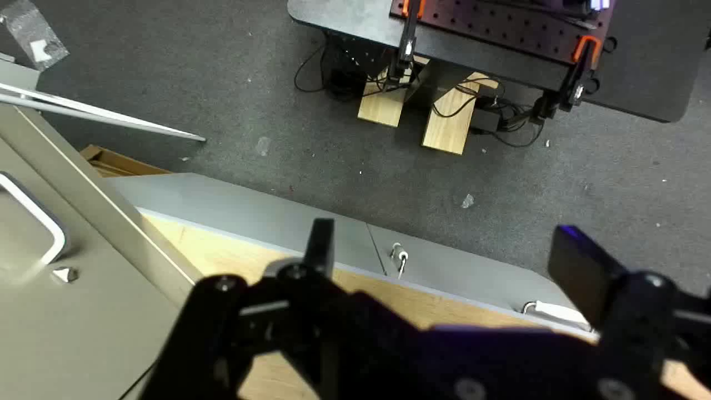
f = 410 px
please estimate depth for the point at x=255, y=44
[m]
1.53

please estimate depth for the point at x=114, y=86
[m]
1.53

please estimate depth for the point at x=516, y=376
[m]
0.08

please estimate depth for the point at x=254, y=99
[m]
1.54

